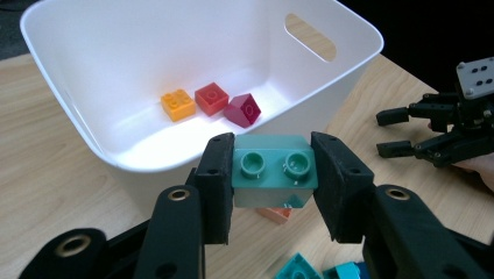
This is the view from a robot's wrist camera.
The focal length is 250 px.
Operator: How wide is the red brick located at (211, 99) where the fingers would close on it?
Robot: Around 3.9 cm.
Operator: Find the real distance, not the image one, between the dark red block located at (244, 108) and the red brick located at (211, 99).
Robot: Around 4.5 cm.
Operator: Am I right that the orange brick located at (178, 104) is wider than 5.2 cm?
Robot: No.
